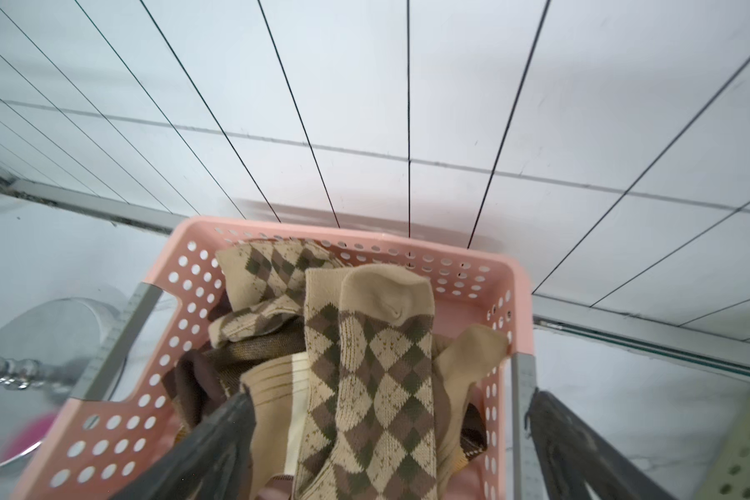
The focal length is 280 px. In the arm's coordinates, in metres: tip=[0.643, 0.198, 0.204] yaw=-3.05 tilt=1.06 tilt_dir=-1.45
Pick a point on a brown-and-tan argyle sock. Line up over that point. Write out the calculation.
Brown-and-tan argyle sock: at (381, 461)
Where the gripper would land: (397, 429)
Gap right in the picture ≈ -0.009 m
Gap up in the picture ≈ -0.015 m
Picture right, in the arm's axes = (cos(yaw), sin(yaw)) = (cos(-3.05), sin(-3.05)) = (-0.996, -0.091)
Picture up, in the arm's axes = (-sin(yaw), cos(yaw)) = (0.091, -0.996)
Move = gap right * picture right + gap up * picture up = -0.009 * (-0.996, -0.091) + (-0.015) * (0.091, -0.996) = (0.008, 0.016) m
New position = tip + move = (0.643, 0.198) + (0.008, 0.016) = (0.651, 0.214) m
Distance to move = sqrt(0.008^2 + 0.016^2) = 0.018 m
Lined up already (within 0.02 m)? 0.018 < 0.02, so yes
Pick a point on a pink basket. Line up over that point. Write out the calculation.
Pink basket: at (106, 440)
Where the gripper would land: (397, 429)
Gap right in the picture ≈ -0.213 m
Gap up in the picture ≈ -0.007 m
Picture right, in the arm's axes = (cos(yaw), sin(yaw)) = (cos(-3.05), sin(-3.05)) = (-0.996, -0.091)
Picture up, in the arm's axes = (-sin(yaw), cos(yaw)) = (0.091, -0.996)
Move = gap right * picture right + gap up * picture up = -0.213 * (-0.996, -0.091) + (-0.007) * (0.091, -0.996) = (0.212, 0.026) m
New position = tip + move = (0.643, 0.198) + (0.212, 0.026) = (0.855, 0.224) m
Distance to move = sqrt(0.212^2 + 0.026^2) = 0.214 m
Lined up already (within 0.02 m)? 0.214 >= 0.02, so no
